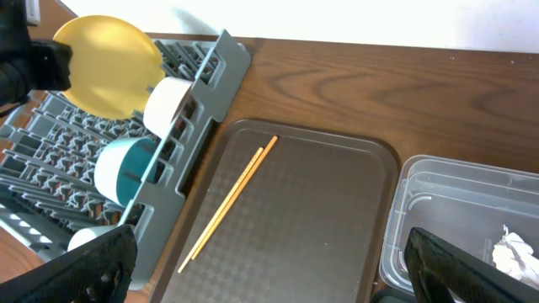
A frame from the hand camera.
The distance from the camera to the white tissue located at column 515, row 261 is 28.6 cm.
According to the wrist camera, the white tissue located at column 515, row 261 sits relative to the claw's center line at 15.4 cm down.
The side of the gripper that the white tissue located at column 515, row 261 is on is the right.
